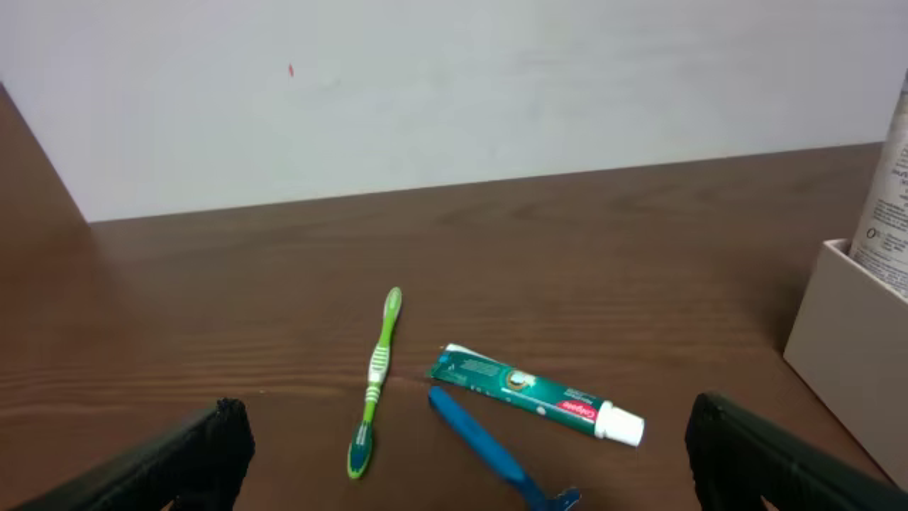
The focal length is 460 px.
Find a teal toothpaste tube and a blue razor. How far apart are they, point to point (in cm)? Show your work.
Teal toothpaste tube: pixel (464, 368), depth: about 31.6 cm
Blue razor: pixel (458, 419), depth: about 27.9 cm
Difference across the image: about 2.2 cm
Depth difference = 31.6 - 27.9 = 3.7 cm
Distance = sqrt(difference across the image^2 + depth difference^2) = sqrt(2.2^2 + 3.7^2) = 4.3 cm
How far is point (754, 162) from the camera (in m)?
0.574
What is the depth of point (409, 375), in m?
0.332
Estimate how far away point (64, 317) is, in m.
0.447
